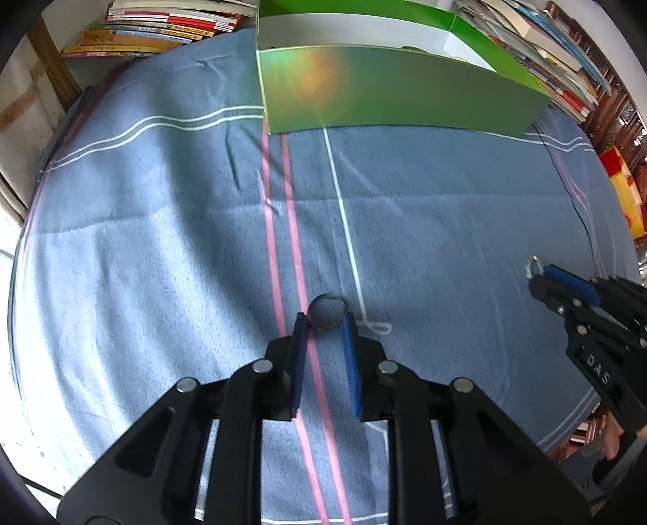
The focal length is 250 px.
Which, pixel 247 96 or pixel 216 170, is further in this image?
pixel 247 96

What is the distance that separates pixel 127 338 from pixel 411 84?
254 millimetres

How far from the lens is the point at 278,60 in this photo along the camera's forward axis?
10.5 centimetres

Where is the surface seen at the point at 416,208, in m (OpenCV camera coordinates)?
(0.061, -0.032, 0.153)

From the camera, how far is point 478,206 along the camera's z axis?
0.158m

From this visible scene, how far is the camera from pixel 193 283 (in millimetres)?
129

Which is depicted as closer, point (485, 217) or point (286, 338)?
point (286, 338)

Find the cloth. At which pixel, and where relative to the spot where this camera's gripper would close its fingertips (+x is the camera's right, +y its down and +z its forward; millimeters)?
(161, 242), offset (-104, -44, 6)

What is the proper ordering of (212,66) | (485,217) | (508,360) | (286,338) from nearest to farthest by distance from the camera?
(286,338), (508,360), (485,217), (212,66)

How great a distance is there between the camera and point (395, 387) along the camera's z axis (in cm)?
6.8

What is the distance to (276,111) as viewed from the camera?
0.145m

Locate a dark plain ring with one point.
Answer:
(326, 311)

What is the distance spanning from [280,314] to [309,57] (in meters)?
0.146

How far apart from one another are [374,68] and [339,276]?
0.132m

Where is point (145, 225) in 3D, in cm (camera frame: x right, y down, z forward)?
(-12.4, -2.1, 14.0)

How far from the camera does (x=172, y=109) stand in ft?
0.574

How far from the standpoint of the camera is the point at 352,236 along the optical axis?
145mm

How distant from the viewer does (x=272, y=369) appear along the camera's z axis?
0.075 metres

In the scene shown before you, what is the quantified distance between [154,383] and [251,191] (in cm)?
13.7
